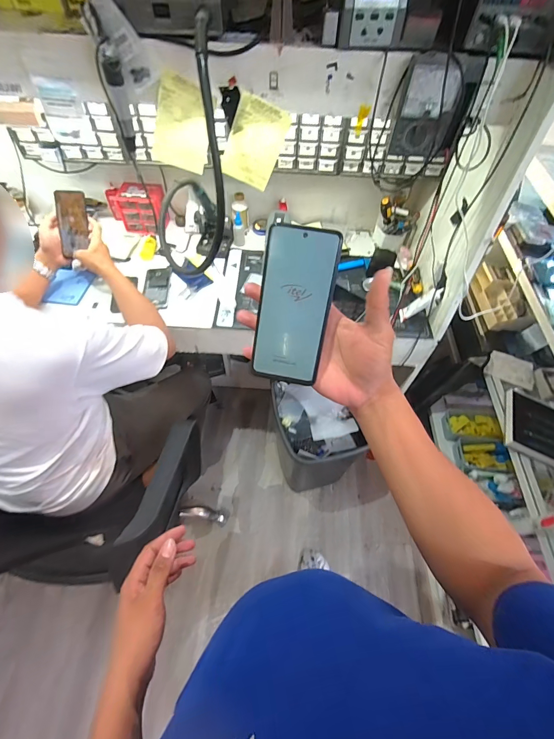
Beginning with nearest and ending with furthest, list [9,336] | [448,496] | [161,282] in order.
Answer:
[448,496] → [9,336] → [161,282]

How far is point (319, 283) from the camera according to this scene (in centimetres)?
34.2

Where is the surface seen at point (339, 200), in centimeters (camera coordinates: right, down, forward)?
(21.1, -57.0, 113.8)

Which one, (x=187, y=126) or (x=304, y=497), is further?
(x=304, y=497)

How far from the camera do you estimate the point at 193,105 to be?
25.27 inches

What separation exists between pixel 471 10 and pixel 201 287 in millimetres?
776

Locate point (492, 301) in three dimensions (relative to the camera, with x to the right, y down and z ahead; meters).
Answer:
(0.787, -0.249, 1.226)

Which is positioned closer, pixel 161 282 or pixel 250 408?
pixel 161 282

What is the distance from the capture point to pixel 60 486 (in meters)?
0.762

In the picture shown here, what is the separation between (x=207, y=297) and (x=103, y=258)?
28.2 centimetres

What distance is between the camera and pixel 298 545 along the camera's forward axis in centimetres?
135.7

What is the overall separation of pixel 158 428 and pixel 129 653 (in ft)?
2.212

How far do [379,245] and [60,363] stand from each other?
38.97 inches

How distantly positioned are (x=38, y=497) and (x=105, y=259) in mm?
597

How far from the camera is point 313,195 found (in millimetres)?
1136

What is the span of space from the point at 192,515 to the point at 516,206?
1.595m

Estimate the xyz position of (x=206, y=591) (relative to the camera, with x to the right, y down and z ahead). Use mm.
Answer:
(-262, 828, 1253)

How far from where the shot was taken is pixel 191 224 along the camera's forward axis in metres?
1.108

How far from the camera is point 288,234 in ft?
1.097

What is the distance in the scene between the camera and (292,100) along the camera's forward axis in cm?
63.4

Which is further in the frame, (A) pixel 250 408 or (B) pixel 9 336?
(A) pixel 250 408

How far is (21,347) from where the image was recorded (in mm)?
542

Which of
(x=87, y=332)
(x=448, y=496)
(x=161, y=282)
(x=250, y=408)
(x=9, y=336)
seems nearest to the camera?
(x=448, y=496)
